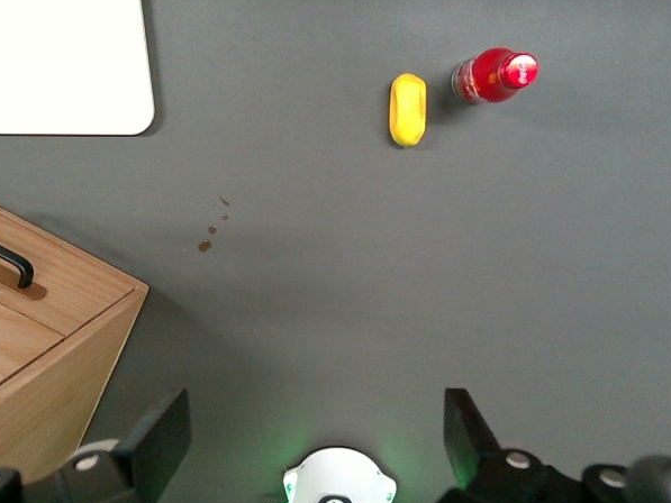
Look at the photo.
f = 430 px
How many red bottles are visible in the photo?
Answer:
One red bottle.
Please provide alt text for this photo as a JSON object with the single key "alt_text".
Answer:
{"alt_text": "View from above of a grey surface with a red bottle, a yellow rounded object, a few brown spots, part of a wooden box with a black handle, and part of a flat white object."}
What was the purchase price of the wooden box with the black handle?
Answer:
The purchase price of the wooden box cannot be determined from the photo.
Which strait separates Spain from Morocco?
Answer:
The Strait of Gibraltar separates Spain from Morocco.
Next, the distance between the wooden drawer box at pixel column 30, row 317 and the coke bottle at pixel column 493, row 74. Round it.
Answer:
0.53m.
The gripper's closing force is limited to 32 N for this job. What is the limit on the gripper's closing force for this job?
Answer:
The gripper's closing force is limited to 32 N.
